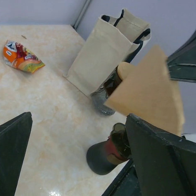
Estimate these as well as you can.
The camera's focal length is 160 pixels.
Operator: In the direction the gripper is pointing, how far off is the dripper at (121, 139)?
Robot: 8.6 centimetres.
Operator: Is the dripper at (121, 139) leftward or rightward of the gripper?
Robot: Right.
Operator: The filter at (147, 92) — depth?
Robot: 21.0 centimetres.
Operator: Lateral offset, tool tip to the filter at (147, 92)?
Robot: Right by 9.1 centimetres.
